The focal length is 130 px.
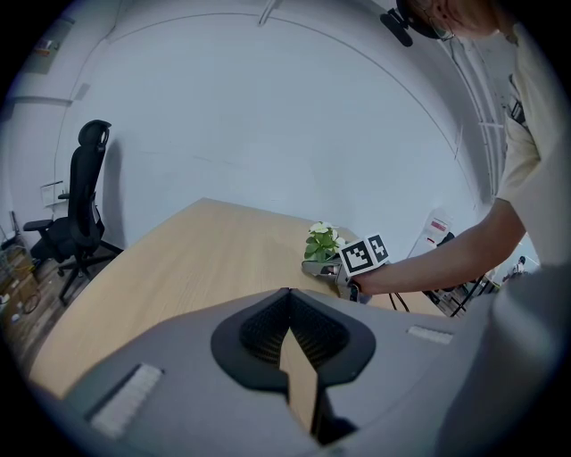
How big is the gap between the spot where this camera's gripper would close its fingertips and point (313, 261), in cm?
24.6

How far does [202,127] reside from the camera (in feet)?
1.94

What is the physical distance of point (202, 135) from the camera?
2.004 feet

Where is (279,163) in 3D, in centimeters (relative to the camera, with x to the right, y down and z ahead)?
(-4.7, -36.7, 75.5)

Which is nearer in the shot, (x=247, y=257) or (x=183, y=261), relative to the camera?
(x=183, y=261)

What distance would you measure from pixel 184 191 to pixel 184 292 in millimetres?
763

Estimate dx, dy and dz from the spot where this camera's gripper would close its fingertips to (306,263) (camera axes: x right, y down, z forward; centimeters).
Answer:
(4.2, 4.8, 24.2)

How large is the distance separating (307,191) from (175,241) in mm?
741

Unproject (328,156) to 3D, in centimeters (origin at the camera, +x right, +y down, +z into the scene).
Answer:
(25.9, -43.8, 78.0)

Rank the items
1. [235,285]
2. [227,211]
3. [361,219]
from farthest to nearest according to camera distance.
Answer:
[361,219]
[227,211]
[235,285]

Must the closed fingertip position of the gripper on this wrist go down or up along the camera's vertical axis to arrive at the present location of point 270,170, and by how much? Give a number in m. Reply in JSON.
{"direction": "up", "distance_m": 0.379}

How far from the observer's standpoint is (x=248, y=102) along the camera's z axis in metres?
0.58

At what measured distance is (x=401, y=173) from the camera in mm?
907

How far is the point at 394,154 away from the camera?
0.83m

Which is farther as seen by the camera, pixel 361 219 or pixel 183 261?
pixel 361 219

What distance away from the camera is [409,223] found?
3.798 ft

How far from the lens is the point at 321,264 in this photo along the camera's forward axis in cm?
32.3

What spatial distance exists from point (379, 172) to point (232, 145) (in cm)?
103.6

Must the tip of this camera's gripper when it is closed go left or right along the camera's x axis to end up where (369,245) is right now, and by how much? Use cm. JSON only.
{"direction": "right", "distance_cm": 15.5}

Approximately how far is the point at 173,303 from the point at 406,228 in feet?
5.84

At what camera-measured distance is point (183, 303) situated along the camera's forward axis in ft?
0.60

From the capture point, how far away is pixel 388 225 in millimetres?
1096

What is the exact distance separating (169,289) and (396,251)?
1831 millimetres

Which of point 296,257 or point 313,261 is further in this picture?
point 296,257

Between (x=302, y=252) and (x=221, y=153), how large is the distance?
69.6 centimetres

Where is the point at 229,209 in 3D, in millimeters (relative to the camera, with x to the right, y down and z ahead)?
(-297, -85, 658)

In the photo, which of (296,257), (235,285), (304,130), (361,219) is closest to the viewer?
(235,285)
